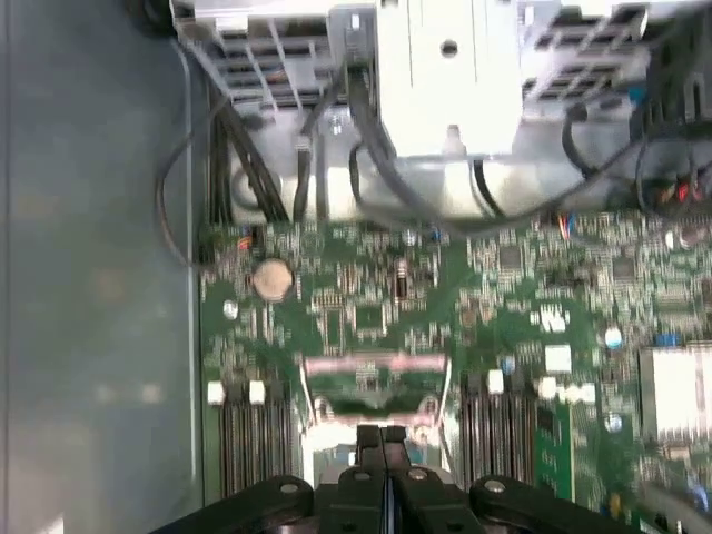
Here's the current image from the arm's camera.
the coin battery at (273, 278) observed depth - 22.5 centimetres
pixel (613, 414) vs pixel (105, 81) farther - pixel (613, 414)
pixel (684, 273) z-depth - 22.5 centimetres
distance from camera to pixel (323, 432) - 22.4 centimetres
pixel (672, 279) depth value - 22.5 centimetres
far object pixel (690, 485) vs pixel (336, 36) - pixel (690, 485)
